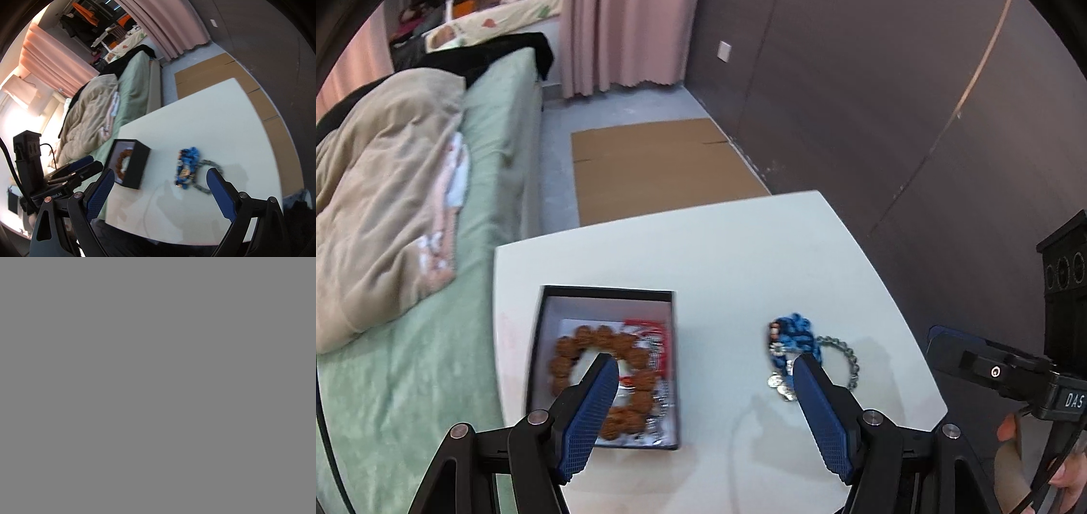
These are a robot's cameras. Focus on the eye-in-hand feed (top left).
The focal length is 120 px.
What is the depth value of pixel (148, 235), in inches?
7.8 in
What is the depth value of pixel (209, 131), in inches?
9.6 in
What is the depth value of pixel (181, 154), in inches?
9.6 in
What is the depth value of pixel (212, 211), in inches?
6.5 in
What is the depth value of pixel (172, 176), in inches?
9.8 in
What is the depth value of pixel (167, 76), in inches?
52.8 in
